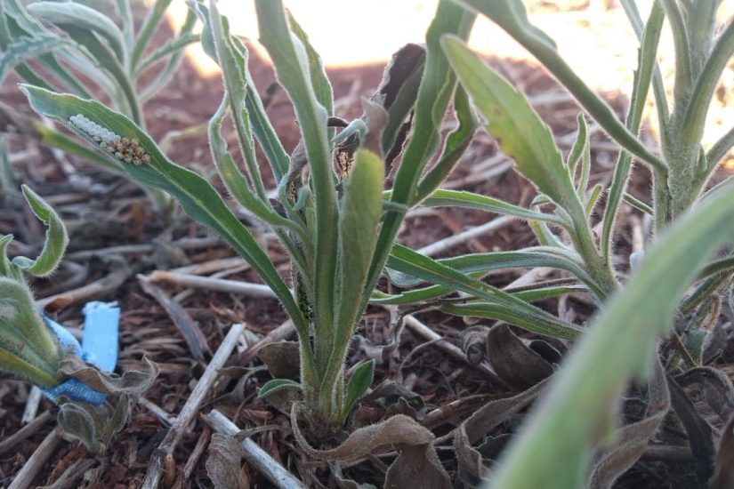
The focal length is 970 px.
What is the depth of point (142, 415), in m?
0.299
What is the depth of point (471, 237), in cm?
38.4
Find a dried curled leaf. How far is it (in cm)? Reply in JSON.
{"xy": [484, 428], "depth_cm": 26.2}
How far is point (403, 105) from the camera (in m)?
0.239
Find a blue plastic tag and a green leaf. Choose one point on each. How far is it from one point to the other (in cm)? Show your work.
Blue plastic tag: at (89, 349), depth: about 30.9 cm
Green leaf: at (171, 181), depth: about 25.9 cm
Gap across the image: about 6.2 cm
Depth gap = 30.9 - 25.9 = 5.0 cm
Straight-line distance = sqrt(gap across the image^2 + depth gap^2) = sqrt(6.2^2 + 5.0^2) = 8.0 cm
